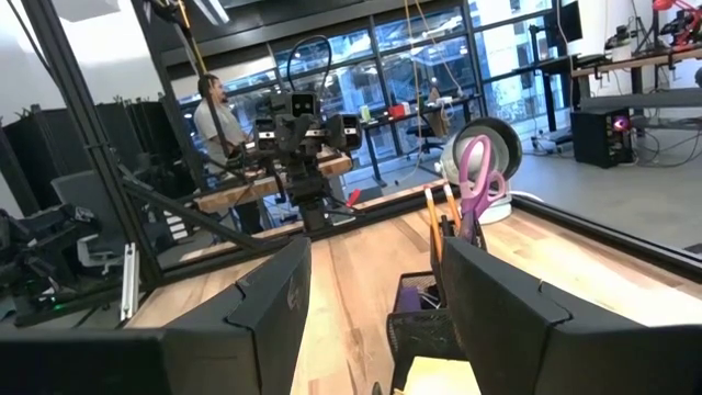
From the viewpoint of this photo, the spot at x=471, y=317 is 0.09 metres away.
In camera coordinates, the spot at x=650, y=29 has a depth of 2.84 metres.
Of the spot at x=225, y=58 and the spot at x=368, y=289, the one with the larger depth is the spot at x=225, y=58.
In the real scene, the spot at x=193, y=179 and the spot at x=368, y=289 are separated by 2.10 metres, point to point.
